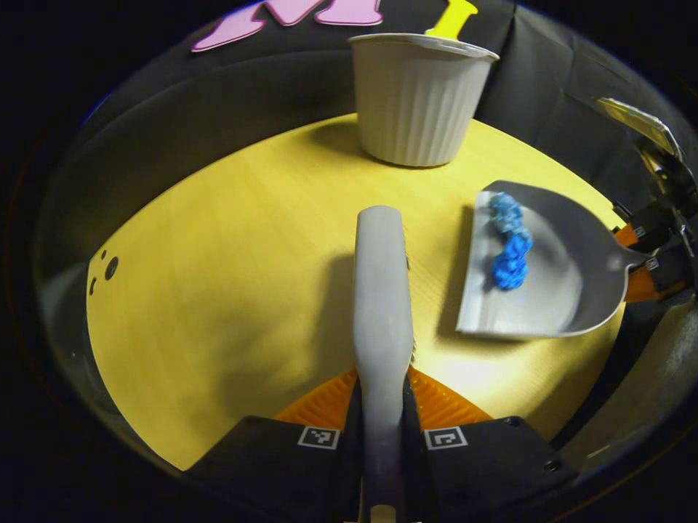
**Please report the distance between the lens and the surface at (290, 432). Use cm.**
6.4

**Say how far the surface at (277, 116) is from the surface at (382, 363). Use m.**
0.465

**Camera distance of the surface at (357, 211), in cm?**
28.1

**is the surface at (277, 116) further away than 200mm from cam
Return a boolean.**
true

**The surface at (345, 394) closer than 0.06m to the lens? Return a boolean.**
false

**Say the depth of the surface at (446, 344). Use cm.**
18.8

